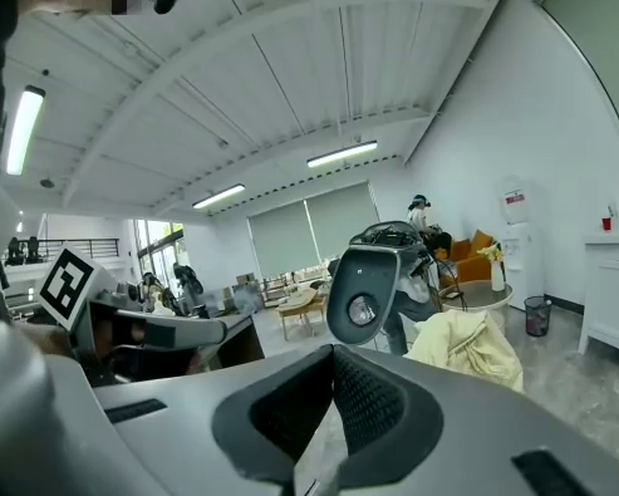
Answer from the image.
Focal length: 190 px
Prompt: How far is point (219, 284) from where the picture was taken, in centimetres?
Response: Somewhere near 520.8 cm.

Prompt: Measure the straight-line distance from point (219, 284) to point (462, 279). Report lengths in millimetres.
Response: I'd say 5593 mm.

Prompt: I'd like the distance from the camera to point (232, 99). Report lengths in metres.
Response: I'd estimate 1.773 m.

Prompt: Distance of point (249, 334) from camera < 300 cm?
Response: Yes

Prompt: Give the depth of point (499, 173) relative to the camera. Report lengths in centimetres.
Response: Its depth is about 142.0 cm.

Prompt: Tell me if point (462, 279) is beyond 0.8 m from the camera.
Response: Yes

